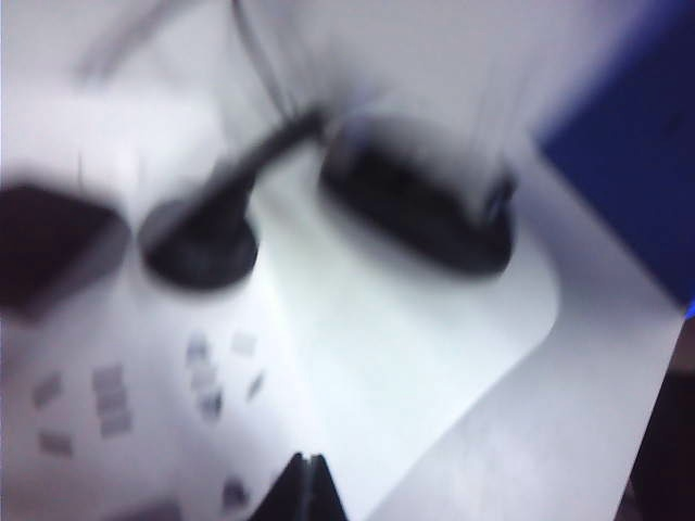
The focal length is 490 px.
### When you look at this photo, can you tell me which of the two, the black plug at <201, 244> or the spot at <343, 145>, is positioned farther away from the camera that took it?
The spot at <343, 145>

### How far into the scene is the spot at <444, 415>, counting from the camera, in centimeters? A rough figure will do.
~21 cm

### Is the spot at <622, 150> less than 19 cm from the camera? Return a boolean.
False

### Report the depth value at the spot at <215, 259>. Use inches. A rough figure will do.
~6 in

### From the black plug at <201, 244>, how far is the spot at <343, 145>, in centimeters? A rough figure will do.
~11 cm

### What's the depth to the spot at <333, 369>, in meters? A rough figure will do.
~0.20 m

